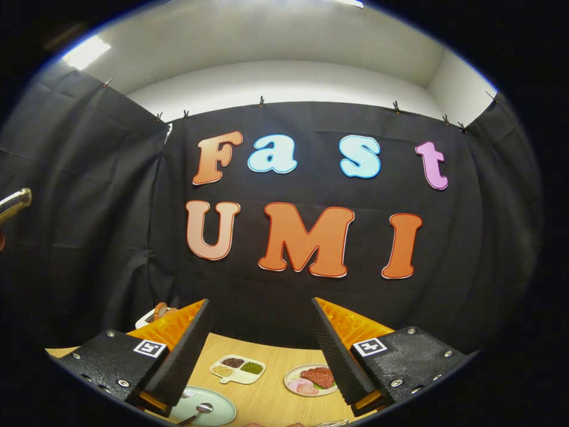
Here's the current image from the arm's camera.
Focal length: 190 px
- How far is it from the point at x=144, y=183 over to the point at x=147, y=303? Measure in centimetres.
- My estimate is 77.0 cm.
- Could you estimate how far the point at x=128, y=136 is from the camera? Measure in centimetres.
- Estimated at 71.5 cm.
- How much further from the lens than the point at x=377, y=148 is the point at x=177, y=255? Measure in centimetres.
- The point at x=177, y=255 sits 14.2 cm further back.
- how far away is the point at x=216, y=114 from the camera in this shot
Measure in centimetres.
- The point at x=216, y=114 sits about 91.9 cm away.
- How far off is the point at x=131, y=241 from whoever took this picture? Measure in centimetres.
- About 75.9 cm.
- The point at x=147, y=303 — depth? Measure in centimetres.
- That's 75.1 cm.
